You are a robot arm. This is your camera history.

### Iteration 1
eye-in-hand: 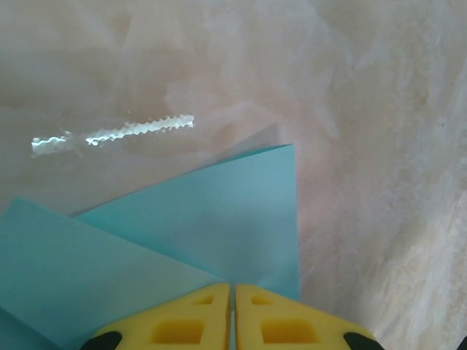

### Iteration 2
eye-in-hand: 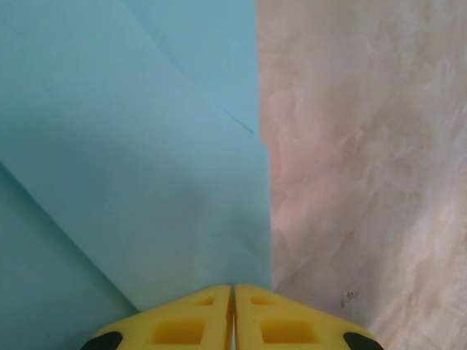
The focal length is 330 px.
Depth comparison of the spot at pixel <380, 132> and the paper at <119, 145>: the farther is the spot at pixel <380, 132>.
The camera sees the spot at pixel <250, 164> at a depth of 94 mm.
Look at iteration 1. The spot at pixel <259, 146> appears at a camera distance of 96 mm.
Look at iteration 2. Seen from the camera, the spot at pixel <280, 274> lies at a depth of 110 mm.
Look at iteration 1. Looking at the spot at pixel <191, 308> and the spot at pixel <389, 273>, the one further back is the spot at pixel <389, 273>.
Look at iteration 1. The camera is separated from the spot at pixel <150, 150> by 73 mm.
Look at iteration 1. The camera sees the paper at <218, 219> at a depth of 89 mm.
